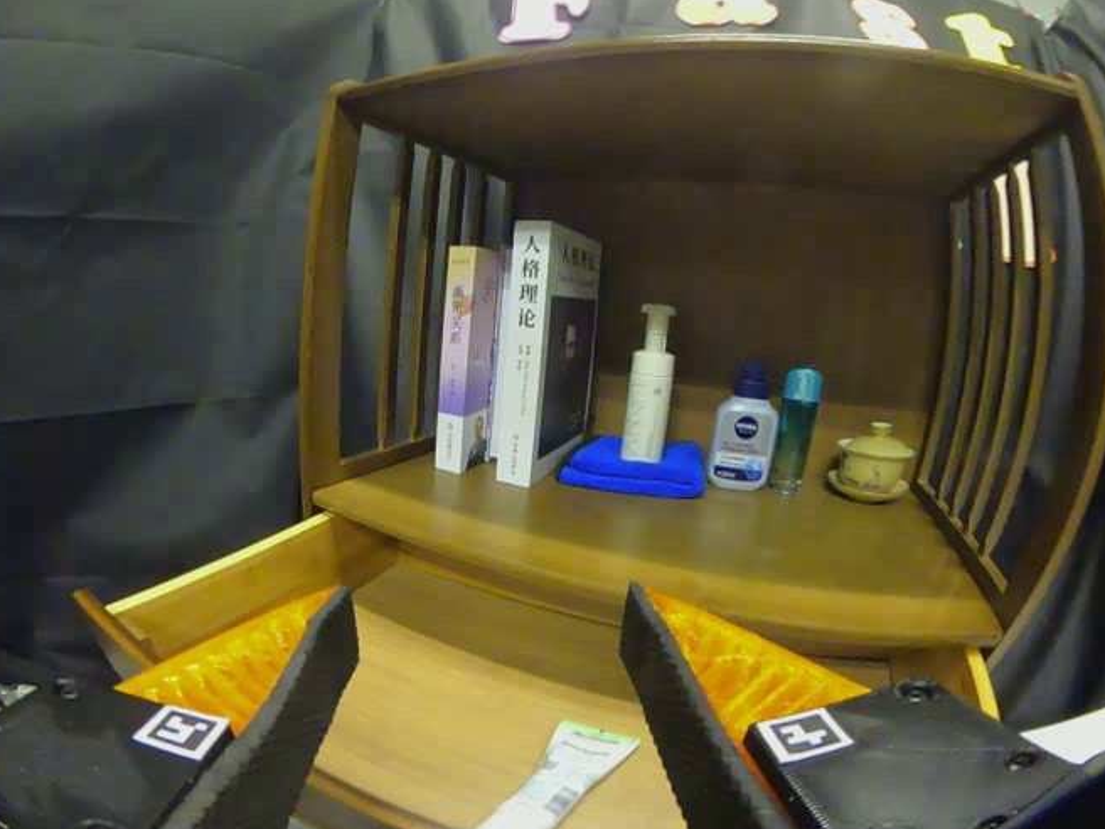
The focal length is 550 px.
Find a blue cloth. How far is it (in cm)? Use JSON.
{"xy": [600, 472], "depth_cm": 49.7}
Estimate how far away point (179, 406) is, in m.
0.861
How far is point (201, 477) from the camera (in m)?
0.885
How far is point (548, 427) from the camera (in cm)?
51.2
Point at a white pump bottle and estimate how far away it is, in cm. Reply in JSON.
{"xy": [652, 363], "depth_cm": 52.9}
